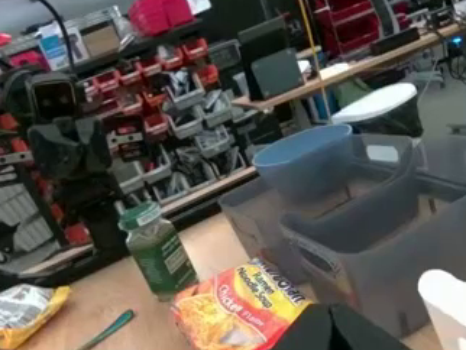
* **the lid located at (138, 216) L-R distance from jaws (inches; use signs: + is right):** -6.3
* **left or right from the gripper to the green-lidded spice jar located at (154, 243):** left
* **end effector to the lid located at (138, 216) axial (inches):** 14.6
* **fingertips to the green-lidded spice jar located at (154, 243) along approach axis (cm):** 36.4
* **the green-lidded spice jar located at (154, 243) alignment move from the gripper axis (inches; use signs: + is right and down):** (-5.7, 4.7)
